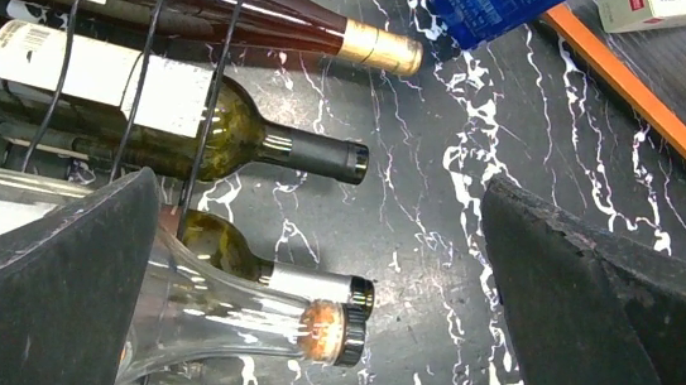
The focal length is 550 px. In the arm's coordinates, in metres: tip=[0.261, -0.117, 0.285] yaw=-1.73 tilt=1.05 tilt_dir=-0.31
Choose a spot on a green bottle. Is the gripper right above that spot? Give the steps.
Green bottle: at (180, 121)
Going straight down, the gripper lands at: (225, 190)
Offset right in the image ≈ -0.036 m
Offset up in the image ≈ 0.039 m
Image right, in the arm's axes = (cos(yaw), sin(yaw)) = (cos(-1.73), sin(-1.73)) = (-0.159, -0.987)
Image up, in the arm's axes = (-sin(yaw), cos(yaw)) = (0.987, -0.159)
Move = offset right × image right + offset up × image up = -0.036 × (-0.159, -0.987) + 0.039 × (0.987, -0.159) = (0.044, 0.029) m
New position = tip + move = (0.261, -0.117) + (0.044, 0.029) = (0.305, -0.088) m
Distance to move = √(0.044² + 0.029²) = 0.053 m
Lined up (within 0.02 m)? 0.053 ≥ 0.02, so no
